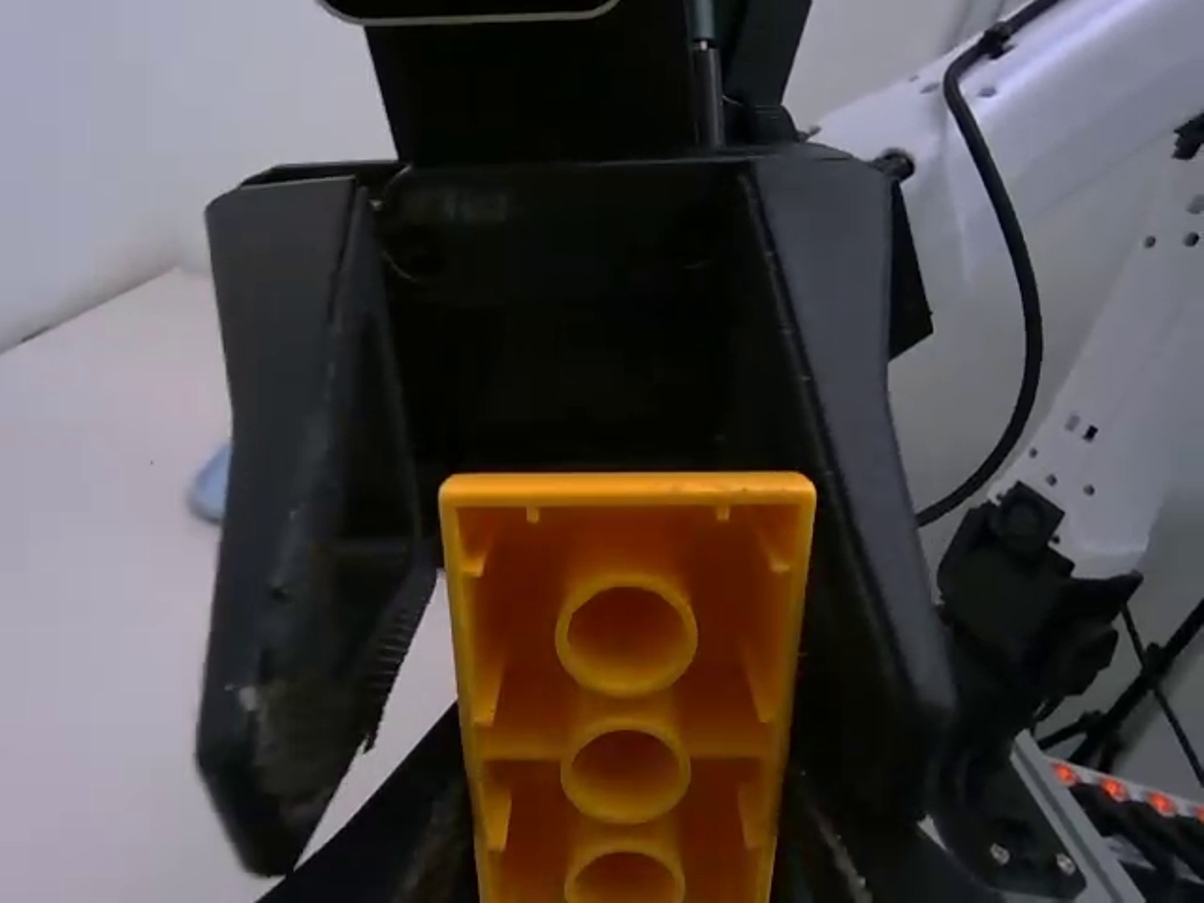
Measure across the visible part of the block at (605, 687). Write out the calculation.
Physical span ≈ 3.2 cm
Edges: (459, 687), (792, 687)
Span in pixels = 792 - 459 = 333 px
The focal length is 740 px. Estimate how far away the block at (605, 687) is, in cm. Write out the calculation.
Distance = focal length × physical span / span in pixels = 740 × 3.2 / 333 = 7.1 cm
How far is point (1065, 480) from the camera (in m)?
0.369
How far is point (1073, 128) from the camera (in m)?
0.241
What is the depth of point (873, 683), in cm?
5.9
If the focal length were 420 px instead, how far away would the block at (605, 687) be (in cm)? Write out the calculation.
Distance = focal length × physical span / span in pixels = 420 × 3.2 / 333 = 4.0 cm
